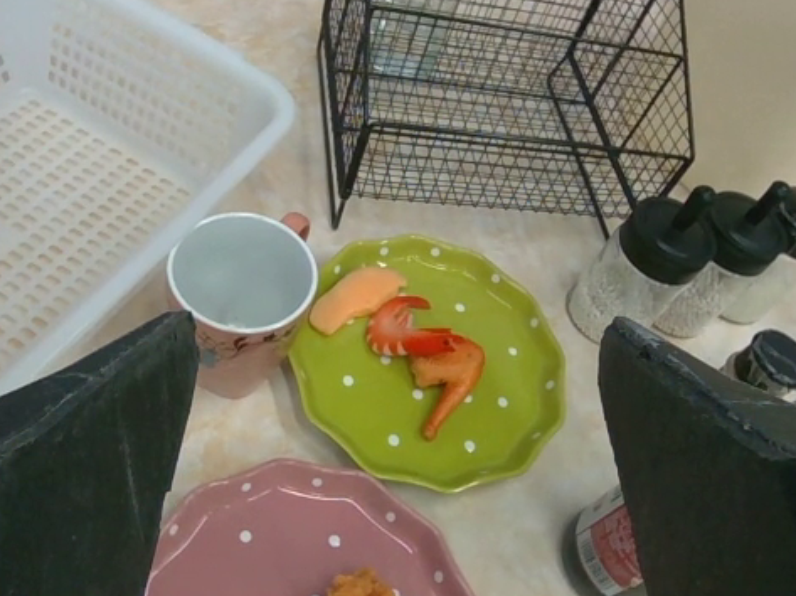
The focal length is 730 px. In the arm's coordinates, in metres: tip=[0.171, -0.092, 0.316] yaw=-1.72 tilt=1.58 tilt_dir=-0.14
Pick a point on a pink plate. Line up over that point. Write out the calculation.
Pink plate: pixel (297, 522)
Where the gripper would land: below the image
Gap right in the image ≈ 0.014 m
Gap up in the image ≈ 0.066 m
Image right, in the arm's axes = (cos(yaw), sin(yaw)) = (cos(-1.72), sin(-1.72)) = (-0.149, -0.989)
Image up, in the arm's axes = (-sin(yaw), cos(yaw)) = (0.989, -0.149)
Move = gap right · image right + gap up · image up = 0.014 · (-0.149, -0.989) + 0.066 · (0.989, -0.149) = (0.063, -0.024) m
Target = tip + move = (0.171, -0.092) + (0.063, -0.024) = (0.234, -0.116) m
Length of the move = √(0.063² + (-0.024)²) = 0.067 m
Lined up before the move (within 0.02 m)? 0.067 ≥ 0.02, so no
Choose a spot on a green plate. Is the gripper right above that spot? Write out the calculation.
Green plate: pixel (366, 404)
Where the gripper would land: below the image
Gap right in the image ≈ 0.052 m
Gap up in the image ≈ 0.145 m
Image right, in the arm's axes = (cos(yaw), sin(yaw)) = (cos(-1.72), sin(-1.72)) = (-0.149, -0.989)
Image up, in the arm's axes = (-sin(yaw), cos(yaw)) = (0.989, -0.149)
Move = gap right · image right + gap up · image up = 0.052 · (-0.149, -0.989) + 0.145 · (0.989, -0.149) = (0.136, -0.073) m
Target = tip + move = (0.171, -0.092) + (0.136, -0.073) = (0.307, -0.165) m
Length of the move = √(0.136² + (-0.073)²) = 0.154 m
Lined up (within 0.02 m)? 0.154 ≥ 0.02, so no
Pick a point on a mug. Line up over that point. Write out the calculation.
Mug: pixel (243, 270)
Where the gripper would land: below the image
Gap right in the image ≈ -0.038 m
Gap up in the image ≈ 0.197 m
Image right, in the arm's axes = (cos(yaw), sin(yaw)) = (cos(-1.72), sin(-1.72)) = (-0.149, -0.989)
Image up, in the arm's axes = (-sin(yaw), cos(yaw)) = (0.989, -0.149)
Move = gap right · image right + gap up · image up = -0.038 · (-0.149, -0.989) + 0.197 · (0.989, -0.149) = (0.200, 0.008) m
Target = tip + move = (0.171, -0.092) + (0.200, 0.008) = (0.371, -0.084) m
Length of the move = √(0.200² + 0.008²) = 0.200 m
Lined up before the move (within 0.02 m)? 0.200 ≥ 0.02, so no
